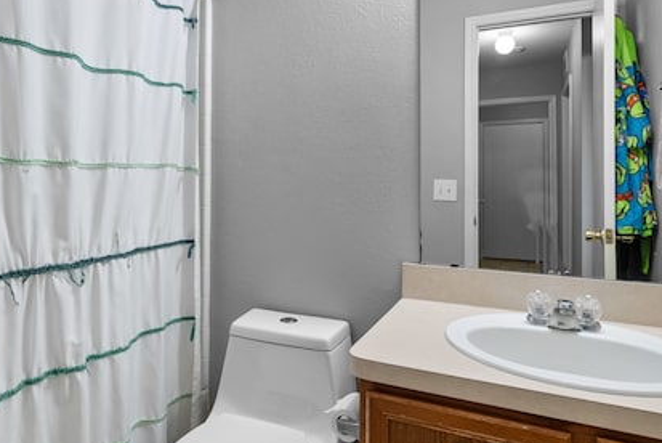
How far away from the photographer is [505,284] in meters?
1.48

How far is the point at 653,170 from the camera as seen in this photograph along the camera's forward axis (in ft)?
4.61

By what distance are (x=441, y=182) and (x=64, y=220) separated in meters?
1.13

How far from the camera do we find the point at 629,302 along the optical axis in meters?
1.38

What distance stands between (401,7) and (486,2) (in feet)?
0.82

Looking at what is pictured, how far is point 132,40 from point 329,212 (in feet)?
2.82

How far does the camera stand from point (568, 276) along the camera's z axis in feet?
4.73

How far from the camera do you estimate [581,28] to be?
4.66ft

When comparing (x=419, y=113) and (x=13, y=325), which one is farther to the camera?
(x=419, y=113)

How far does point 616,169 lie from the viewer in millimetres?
1414

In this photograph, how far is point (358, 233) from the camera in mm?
1639

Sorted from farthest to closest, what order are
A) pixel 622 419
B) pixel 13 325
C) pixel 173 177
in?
pixel 173 177
pixel 13 325
pixel 622 419

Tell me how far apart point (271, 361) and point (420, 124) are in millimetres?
905

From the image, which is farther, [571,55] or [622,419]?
[571,55]

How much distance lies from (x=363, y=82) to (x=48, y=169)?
1.01 meters

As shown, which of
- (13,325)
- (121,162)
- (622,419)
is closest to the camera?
(622,419)

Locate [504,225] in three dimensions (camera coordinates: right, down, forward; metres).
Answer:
(0.51, 0.01, 1.53)

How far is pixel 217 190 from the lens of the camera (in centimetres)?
183

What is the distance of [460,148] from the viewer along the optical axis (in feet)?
5.07

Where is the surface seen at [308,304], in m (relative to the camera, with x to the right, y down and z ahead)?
(-0.09, 0.29, 1.72)

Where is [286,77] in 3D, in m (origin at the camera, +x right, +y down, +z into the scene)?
(-0.17, -0.52, 1.69)

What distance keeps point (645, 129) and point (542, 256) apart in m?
0.43
